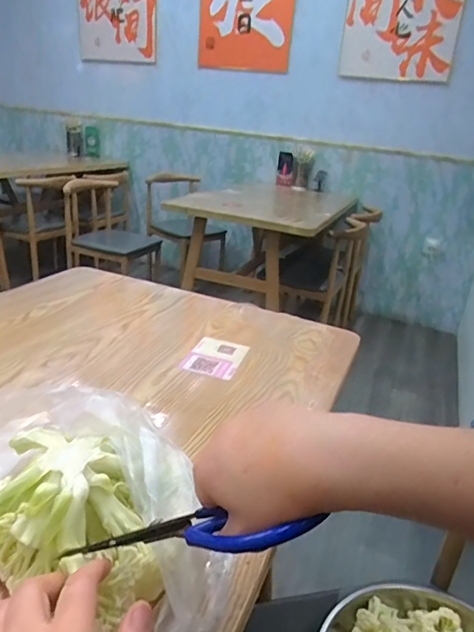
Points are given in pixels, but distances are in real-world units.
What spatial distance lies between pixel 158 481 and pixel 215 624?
107 mm

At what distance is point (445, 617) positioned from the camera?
68.3 centimetres

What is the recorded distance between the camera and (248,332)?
899mm

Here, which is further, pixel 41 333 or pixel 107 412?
pixel 41 333

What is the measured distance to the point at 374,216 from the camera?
274.7cm

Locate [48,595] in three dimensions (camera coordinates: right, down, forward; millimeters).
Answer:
(-120, 178, 301)

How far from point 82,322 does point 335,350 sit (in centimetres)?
47.5

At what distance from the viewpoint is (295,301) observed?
111.33 inches

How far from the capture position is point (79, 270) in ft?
3.720

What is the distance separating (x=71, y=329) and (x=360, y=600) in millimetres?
648

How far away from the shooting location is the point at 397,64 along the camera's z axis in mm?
2449

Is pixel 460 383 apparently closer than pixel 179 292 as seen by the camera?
No

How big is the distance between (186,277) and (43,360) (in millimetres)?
1561

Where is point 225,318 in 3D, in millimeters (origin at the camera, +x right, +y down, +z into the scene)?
(-23, 5, 962)

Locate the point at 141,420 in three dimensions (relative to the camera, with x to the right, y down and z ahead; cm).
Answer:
(-9.1, 10.0, 45.1)

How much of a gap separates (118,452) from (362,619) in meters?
0.485

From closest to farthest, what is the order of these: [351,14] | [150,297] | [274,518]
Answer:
[274,518]
[150,297]
[351,14]

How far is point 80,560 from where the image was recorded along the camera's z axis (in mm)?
328

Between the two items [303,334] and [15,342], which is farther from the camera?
[303,334]

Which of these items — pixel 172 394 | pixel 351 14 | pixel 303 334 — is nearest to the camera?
pixel 172 394

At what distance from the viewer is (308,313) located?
2.847 meters

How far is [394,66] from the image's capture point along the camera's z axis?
2.511m

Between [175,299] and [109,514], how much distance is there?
2.213 feet
